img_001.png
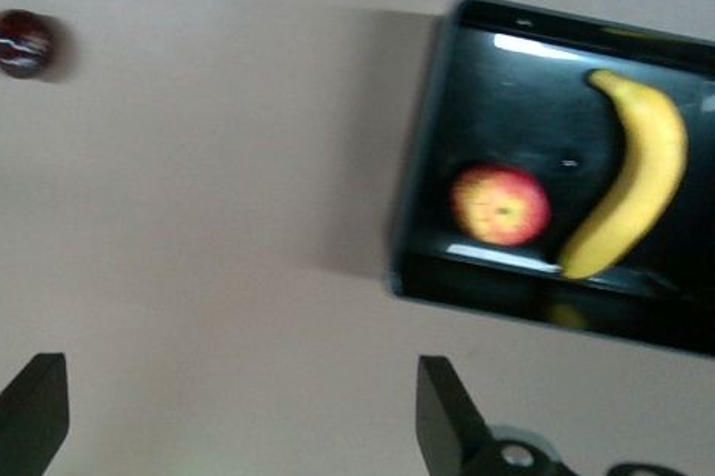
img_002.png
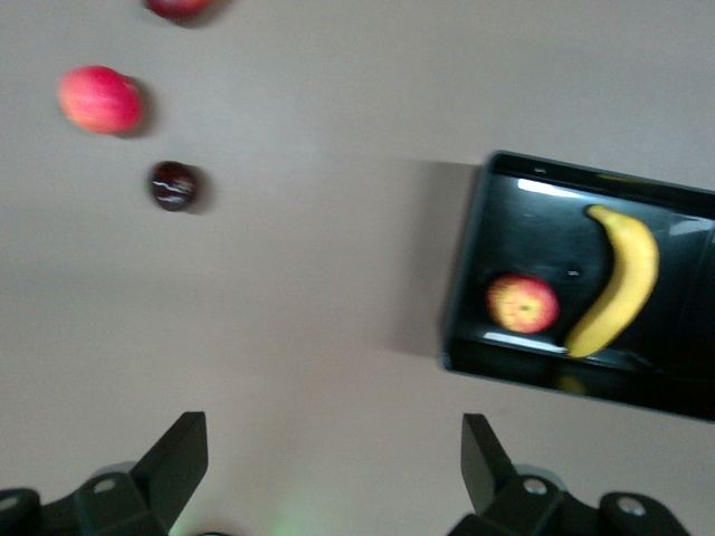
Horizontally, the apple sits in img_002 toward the right.
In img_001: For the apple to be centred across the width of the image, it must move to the left.
